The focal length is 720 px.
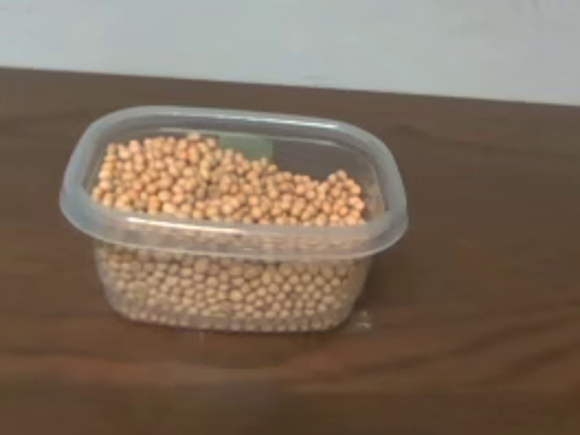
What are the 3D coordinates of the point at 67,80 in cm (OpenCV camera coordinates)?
(-18.1, -11.2, 58.1)

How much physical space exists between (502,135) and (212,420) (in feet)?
1.237

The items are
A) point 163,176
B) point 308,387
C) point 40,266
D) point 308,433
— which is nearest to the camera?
point 308,433

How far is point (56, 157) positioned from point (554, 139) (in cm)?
39.0

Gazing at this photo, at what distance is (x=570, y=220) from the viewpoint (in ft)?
1.554

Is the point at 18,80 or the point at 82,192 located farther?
the point at 18,80

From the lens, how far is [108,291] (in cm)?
34.3

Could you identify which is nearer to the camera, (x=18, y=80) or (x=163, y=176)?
(x=163, y=176)

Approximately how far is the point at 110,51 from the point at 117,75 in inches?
0.82

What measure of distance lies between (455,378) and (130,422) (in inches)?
5.95

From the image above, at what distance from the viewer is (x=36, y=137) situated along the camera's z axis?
500 millimetres

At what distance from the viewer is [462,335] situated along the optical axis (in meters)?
0.367

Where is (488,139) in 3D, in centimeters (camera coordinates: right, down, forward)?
(16.1, -6.3, 57.0)

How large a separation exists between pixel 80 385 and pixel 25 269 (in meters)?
0.092

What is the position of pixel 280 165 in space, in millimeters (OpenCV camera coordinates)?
(-5, -29, 394)

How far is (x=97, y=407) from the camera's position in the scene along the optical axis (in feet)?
1.008

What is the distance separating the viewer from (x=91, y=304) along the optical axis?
0.361m

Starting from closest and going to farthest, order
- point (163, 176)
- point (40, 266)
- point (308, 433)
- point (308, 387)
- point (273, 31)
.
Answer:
point (308, 433)
point (308, 387)
point (163, 176)
point (40, 266)
point (273, 31)

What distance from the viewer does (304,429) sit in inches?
12.10

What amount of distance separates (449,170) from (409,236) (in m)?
0.101

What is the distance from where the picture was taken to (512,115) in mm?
615

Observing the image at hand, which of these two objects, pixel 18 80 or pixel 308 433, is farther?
pixel 18 80

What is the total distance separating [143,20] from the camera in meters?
0.578
